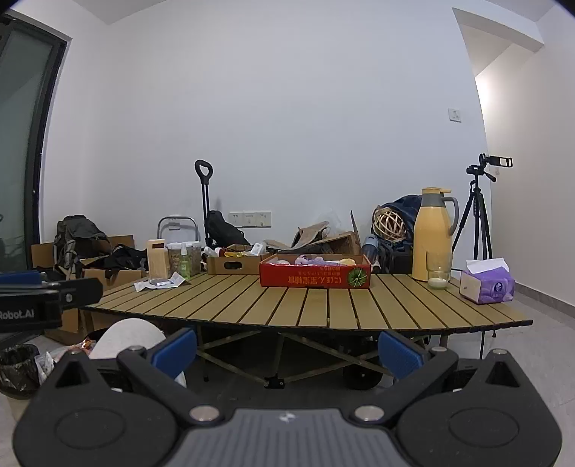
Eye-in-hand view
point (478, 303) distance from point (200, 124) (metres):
1.75
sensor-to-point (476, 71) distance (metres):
2.41
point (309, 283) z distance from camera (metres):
0.81
